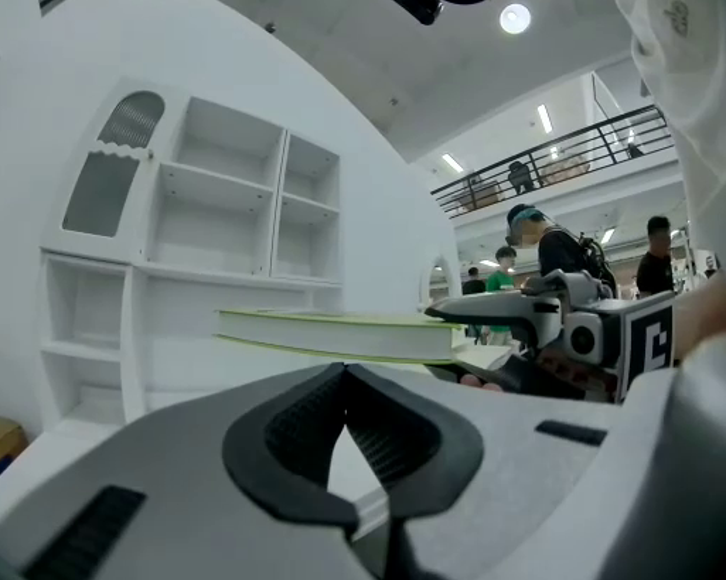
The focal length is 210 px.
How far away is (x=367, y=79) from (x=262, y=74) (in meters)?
3.627

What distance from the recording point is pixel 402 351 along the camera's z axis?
0.173 metres

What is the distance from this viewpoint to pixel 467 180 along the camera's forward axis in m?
3.887

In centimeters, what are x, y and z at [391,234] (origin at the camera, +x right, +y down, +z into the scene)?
(20.6, -39.8, 148.6)

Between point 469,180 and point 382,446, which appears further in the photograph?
point 469,180

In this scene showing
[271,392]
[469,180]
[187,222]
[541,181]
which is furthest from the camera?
[469,180]

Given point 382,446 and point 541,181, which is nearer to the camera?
point 382,446

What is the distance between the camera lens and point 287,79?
3.162 feet

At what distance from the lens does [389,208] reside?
1.502 meters

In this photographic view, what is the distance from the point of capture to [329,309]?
35.79 inches

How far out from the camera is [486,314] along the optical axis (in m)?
0.164

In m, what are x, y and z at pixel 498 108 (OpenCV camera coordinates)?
(2.907, -3.629, 3.090)

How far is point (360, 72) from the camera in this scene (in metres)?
2.881

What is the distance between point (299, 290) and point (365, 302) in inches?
16.87

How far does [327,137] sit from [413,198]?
3.016 ft

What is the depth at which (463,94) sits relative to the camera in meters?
3.159

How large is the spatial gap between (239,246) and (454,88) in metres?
5.230

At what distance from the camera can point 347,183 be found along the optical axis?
123.6 centimetres

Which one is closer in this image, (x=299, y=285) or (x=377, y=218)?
(x=299, y=285)

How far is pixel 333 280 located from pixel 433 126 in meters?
4.906

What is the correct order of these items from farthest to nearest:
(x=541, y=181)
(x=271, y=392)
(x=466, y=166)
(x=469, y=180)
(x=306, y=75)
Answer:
1. (x=466, y=166)
2. (x=469, y=180)
3. (x=541, y=181)
4. (x=306, y=75)
5. (x=271, y=392)

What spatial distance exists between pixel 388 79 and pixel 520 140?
3.184 meters

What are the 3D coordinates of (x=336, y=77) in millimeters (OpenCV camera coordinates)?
(-453, -4070, 2908)
